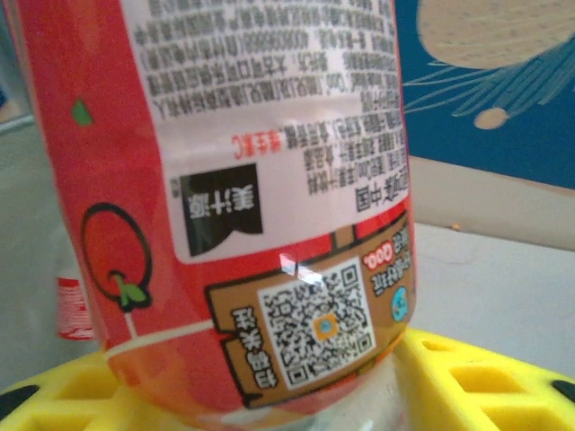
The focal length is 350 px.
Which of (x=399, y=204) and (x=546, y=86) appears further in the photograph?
(x=546, y=86)

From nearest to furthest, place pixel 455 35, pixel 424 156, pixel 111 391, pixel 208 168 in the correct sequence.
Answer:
pixel 208 168 → pixel 111 391 → pixel 455 35 → pixel 424 156

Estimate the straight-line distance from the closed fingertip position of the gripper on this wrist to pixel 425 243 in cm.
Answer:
55.3

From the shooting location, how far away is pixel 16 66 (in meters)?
0.408

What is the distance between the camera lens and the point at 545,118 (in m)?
0.448

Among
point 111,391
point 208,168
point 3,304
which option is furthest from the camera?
point 3,304

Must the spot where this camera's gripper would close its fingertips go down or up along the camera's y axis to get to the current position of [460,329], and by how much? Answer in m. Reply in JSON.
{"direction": "down", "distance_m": 0.135}

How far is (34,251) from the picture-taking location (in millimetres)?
253

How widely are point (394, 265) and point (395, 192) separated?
0.043 ft

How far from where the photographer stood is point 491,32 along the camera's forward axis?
367 mm

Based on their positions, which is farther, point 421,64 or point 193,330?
point 421,64

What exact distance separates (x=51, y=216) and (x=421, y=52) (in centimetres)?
39.4

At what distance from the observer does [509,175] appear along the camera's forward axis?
0.533 meters

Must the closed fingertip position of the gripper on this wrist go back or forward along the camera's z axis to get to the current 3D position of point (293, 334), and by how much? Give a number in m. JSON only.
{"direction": "back", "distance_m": 0.040}

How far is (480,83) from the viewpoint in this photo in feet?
1.359

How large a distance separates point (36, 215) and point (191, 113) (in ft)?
0.872

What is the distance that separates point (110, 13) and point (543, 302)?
2.329 feet

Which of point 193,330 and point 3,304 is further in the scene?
point 3,304

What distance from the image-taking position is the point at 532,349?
52.1 centimetres

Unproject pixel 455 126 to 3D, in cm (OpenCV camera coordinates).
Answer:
(22.3, -11.8, 46.7)

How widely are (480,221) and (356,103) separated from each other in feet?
2.183

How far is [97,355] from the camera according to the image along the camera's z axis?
75 millimetres

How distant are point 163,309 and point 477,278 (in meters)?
0.625

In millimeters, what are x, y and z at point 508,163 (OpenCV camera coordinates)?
(325, -75, 515)

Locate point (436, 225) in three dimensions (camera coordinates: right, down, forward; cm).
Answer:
(27.1, 2.0, 64.4)

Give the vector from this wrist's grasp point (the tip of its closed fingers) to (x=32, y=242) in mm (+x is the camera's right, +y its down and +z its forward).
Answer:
(-185, -15, 158)

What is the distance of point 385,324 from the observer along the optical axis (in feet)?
0.206
